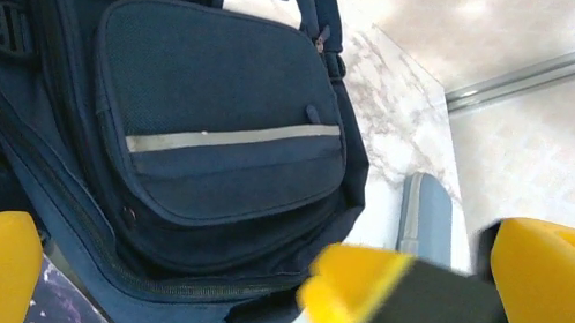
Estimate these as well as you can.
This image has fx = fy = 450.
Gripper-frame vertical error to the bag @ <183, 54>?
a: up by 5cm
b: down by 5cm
b
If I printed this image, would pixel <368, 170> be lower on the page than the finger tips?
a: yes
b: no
b
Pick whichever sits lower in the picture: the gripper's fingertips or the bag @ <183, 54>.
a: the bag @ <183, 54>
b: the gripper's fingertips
b
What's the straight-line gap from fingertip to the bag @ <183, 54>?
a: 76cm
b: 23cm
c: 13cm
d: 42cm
b
